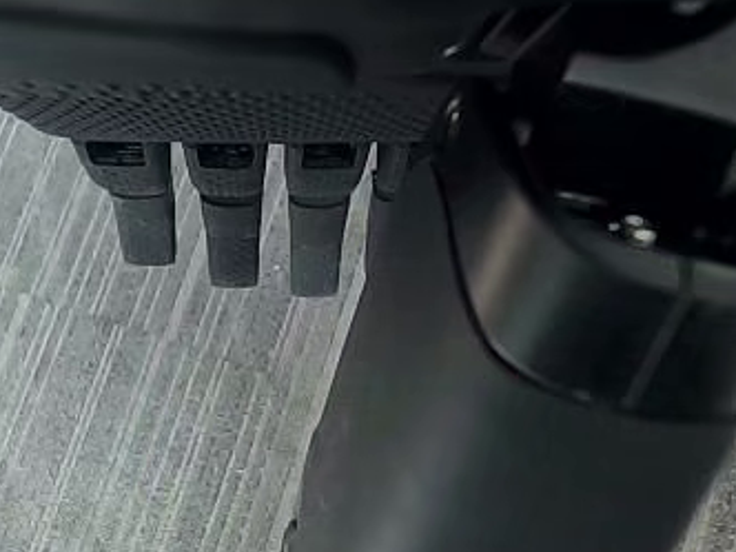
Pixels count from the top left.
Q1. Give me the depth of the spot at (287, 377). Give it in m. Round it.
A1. 0.55 metres

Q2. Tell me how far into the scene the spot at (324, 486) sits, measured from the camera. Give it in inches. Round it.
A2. 3 inches

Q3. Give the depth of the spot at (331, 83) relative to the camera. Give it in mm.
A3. 57 millimetres

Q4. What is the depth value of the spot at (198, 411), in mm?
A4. 551 millimetres

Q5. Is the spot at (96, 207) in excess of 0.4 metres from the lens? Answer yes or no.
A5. yes

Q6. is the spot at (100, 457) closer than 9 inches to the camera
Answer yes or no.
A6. no

